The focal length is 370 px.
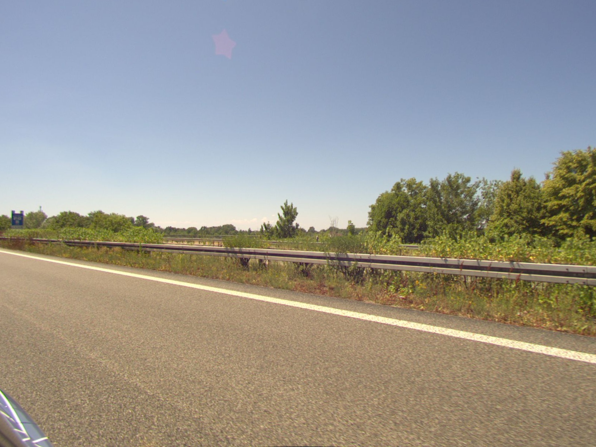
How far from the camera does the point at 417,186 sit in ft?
125

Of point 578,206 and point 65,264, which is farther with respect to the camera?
point 578,206

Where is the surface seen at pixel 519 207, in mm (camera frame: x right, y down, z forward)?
(16066, -1122, 26611)

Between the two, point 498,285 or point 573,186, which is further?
point 573,186

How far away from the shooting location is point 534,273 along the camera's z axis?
6.29 metres

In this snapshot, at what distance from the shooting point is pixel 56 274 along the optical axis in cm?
1218

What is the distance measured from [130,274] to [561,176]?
27.7m

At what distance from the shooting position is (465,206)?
3319cm

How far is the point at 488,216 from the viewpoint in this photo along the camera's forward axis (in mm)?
32731

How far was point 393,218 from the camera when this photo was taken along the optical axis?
1405 inches

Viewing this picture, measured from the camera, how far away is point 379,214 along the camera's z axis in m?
36.5

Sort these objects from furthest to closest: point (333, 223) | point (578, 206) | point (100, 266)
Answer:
point (333, 223), point (578, 206), point (100, 266)

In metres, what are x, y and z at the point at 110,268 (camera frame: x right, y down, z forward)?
(-6.88, 1.61, 13.81)

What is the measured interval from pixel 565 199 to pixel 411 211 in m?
12.3

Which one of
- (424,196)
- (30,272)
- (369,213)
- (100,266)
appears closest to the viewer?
(30,272)

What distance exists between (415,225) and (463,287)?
89.5 ft

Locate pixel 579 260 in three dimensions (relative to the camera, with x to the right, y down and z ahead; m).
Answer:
(4.84, 0.61, 6.29)

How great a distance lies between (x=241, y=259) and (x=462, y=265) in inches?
273

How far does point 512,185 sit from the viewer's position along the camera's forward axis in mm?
27874

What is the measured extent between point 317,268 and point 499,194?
3092 cm

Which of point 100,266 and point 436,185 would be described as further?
point 436,185

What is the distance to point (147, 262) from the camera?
1391 centimetres

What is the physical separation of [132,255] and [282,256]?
301 inches
